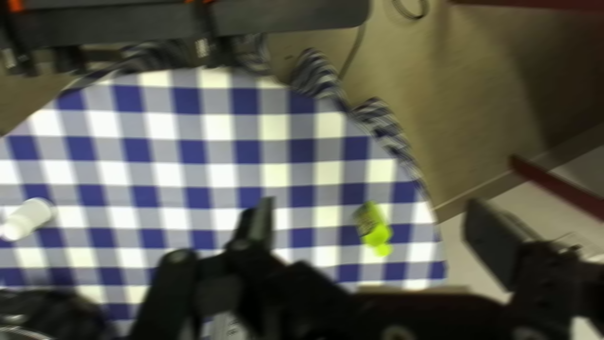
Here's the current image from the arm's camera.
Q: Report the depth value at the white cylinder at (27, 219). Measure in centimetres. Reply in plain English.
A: The white cylinder at (27, 219) sits about 53.1 centimetres away.
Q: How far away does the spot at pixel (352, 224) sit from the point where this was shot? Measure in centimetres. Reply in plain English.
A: It's about 61.2 centimetres away.
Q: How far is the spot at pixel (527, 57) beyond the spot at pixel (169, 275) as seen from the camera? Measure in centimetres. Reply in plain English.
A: About 122.6 centimetres.
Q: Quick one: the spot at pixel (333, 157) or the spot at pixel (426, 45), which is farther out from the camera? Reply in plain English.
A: That's the spot at pixel (426, 45).
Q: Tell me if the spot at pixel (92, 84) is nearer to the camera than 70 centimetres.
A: yes
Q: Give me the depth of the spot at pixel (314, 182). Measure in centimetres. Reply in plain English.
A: I'd estimate 58.3 centimetres.
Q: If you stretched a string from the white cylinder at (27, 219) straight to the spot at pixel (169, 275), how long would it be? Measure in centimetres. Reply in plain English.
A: About 57.9 centimetres, straight-line.
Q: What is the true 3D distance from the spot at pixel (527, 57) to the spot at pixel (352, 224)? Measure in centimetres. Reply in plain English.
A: About 117.7 centimetres, straight-line.
